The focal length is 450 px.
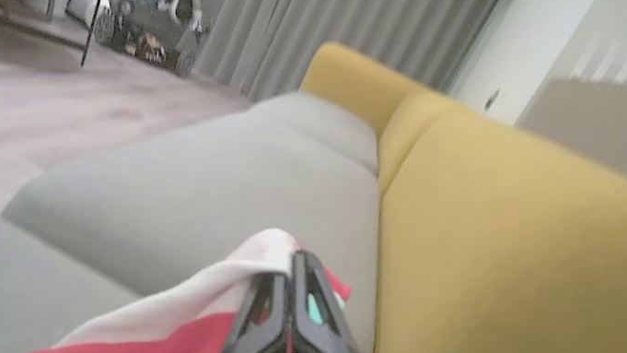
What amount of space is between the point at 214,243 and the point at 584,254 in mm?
445

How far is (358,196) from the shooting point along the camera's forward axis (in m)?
1.21

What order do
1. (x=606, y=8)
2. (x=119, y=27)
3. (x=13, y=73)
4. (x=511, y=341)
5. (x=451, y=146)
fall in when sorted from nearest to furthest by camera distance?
(x=511, y=341), (x=451, y=146), (x=606, y=8), (x=13, y=73), (x=119, y=27)

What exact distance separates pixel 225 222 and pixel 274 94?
3202 millimetres

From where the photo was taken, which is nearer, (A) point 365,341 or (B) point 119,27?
(A) point 365,341

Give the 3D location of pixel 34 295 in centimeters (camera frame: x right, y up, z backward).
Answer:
(-23.9, -10.1, -36.4)

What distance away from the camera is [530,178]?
60.5 cm

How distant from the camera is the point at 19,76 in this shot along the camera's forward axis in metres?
1.86

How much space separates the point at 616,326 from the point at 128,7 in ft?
10.87

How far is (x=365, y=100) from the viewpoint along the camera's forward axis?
2838 mm

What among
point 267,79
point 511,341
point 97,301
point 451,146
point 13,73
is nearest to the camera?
point 97,301

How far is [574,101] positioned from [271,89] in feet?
8.83

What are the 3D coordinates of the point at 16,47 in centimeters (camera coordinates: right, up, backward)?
(-144.7, 62.9, -218.4)

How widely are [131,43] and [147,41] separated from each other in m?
0.11

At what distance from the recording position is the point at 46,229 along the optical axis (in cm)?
57.1

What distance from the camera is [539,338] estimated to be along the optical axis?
1.540 feet

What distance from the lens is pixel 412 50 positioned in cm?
360.7

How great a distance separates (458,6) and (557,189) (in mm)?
3307

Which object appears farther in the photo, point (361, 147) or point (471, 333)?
point (361, 147)

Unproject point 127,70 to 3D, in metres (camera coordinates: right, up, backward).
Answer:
(-1.138, 0.644, -2.792)

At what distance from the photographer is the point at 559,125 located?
1406mm

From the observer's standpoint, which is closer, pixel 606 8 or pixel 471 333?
pixel 471 333

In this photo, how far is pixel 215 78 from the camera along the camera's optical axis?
150.27 inches
